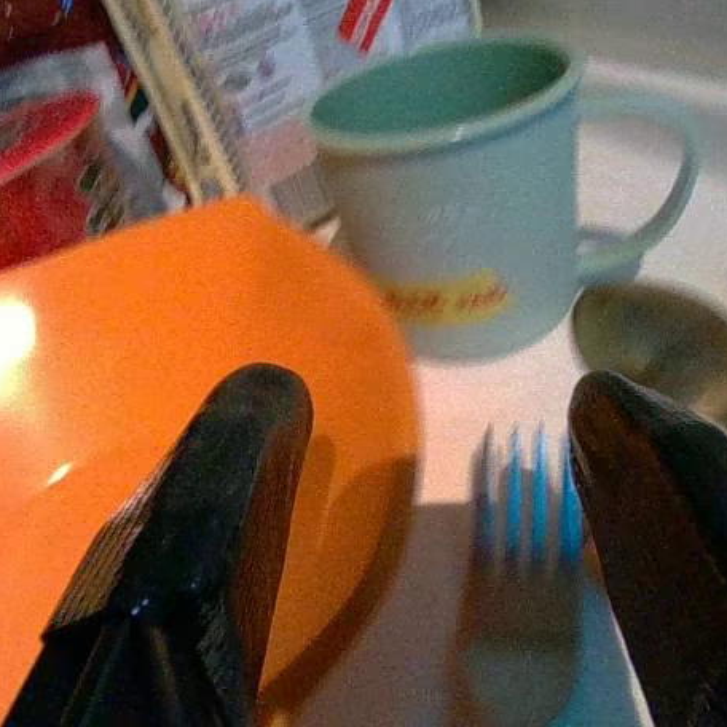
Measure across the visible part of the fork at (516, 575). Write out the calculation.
True size ≈ 2.5 cm
Endpoints: (467, 574), (580, 578)
Size in the image = √((580 - 467)² + (578 - 574)²) = 113 px
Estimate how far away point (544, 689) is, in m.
0.130
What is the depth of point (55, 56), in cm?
28.4
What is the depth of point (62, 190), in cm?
23.0
